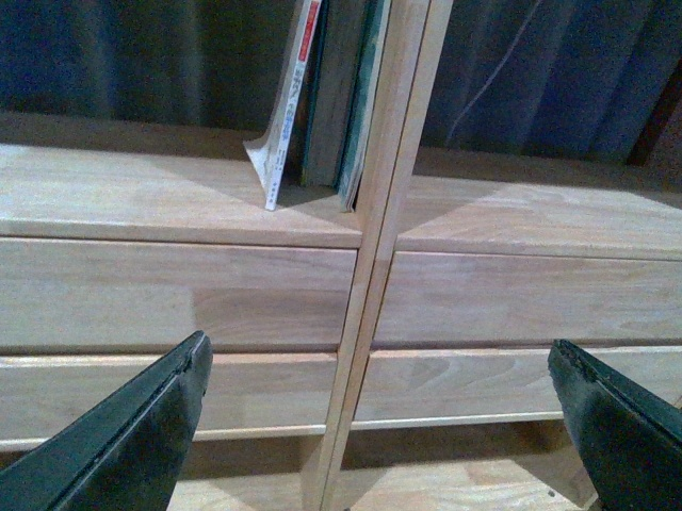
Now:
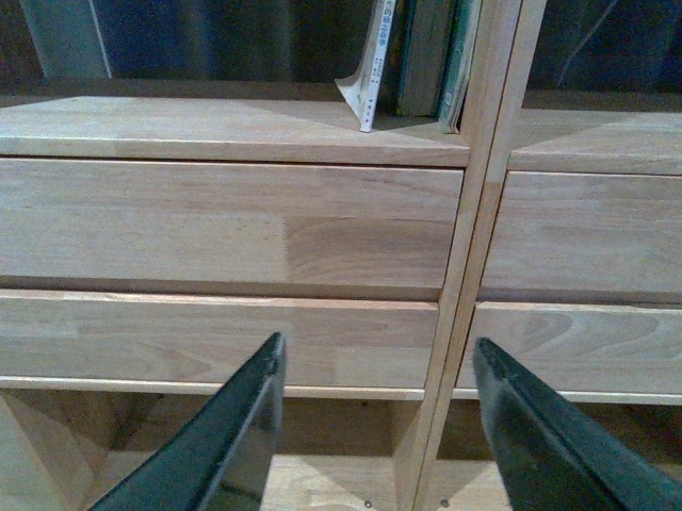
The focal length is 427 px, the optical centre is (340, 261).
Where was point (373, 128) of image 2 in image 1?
[277, 205]
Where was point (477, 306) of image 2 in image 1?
[371, 355]
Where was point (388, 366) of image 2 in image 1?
[292, 408]
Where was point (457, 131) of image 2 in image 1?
[353, 210]
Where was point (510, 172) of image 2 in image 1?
[397, 252]
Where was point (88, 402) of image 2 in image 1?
out of view
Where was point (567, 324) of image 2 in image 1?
[445, 366]
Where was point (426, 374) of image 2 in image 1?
[327, 412]
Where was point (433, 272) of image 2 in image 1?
[332, 330]
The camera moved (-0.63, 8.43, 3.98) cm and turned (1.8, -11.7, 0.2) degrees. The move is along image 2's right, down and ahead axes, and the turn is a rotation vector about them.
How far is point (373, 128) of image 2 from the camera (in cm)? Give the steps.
Match in image 1: (277, 205)
Lens distortion: small
Without the rotation = (277, 205) rotated by (-1.8, 11.7, -0.2) degrees = (365, 219)
Parallax in y = 219 - 128 = 91 px
Pixels from centre = 219 - 261 = -42 px
Depth = (focal length · move down - pixels from centre · move ahead) / parallax = (427 · 8.43 - (-42) · 3.98) / 91 = (3599.61 - (-167.16)) / 91 = 3766.77 / 91 = 41.4 cm
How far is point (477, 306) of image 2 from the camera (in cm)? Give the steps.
Match in image 1: (371, 355)
Lens distortion: small
Without the rotation = (371, 355) rotated by (-1.8, 11.7, -0.2) degrees = (462, 373)
Parallax in y = 373 - 306 = 67 px
Pixels from centre = 373 - 261 = 112 px
Depth = (focal length · move down - pixels from centre · move ahead) / parallax = (427 · 8.43 - 112 · 3.98) / 67 = (3599.61 - 445.76) / 67 = 3153.85 / 67 = 47.1 cm
